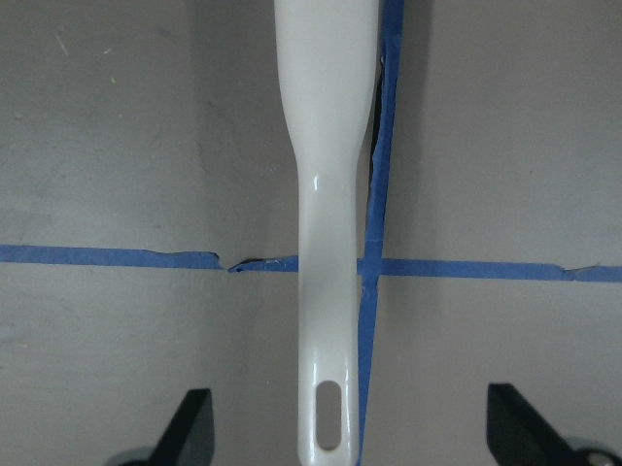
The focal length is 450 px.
Aligning the claw with the brush handle at pixel column 327, row 38 in the gripper's own frame takes 0.007 meters to the left and 0.129 meters up.
Seen from the camera, the brush handle at pixel column 327, row 38 lies at a depth of 0.167 meters.
